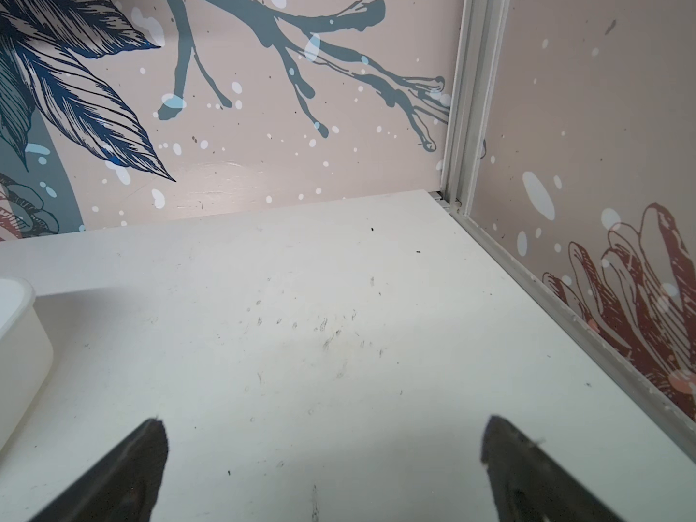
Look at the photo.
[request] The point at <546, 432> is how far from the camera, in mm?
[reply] 225 millimetres.
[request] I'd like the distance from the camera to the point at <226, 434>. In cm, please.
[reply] 21.5 centimetres.
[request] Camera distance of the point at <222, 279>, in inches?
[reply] 13.6 inches.
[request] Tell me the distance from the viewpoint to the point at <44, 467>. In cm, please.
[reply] 19.5 centimetres.
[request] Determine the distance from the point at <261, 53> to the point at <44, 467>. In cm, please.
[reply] 45.4 centimetres.
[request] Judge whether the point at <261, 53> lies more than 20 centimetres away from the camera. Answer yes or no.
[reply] Yes.
